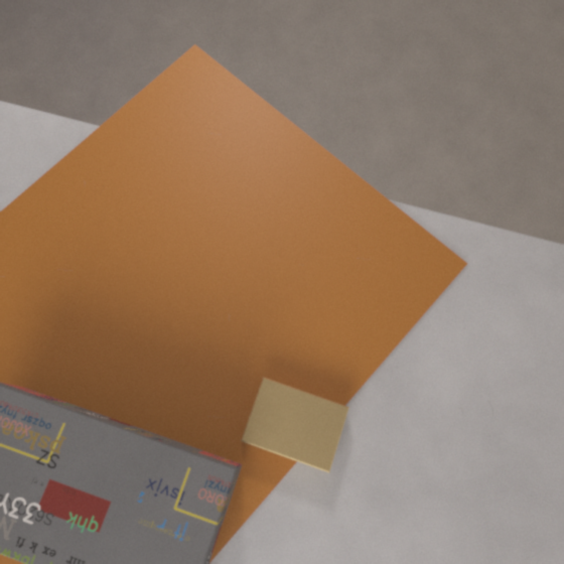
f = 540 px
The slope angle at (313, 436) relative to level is 0 deg.
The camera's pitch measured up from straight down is 17 deg.
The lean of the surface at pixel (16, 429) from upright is 90 deg.
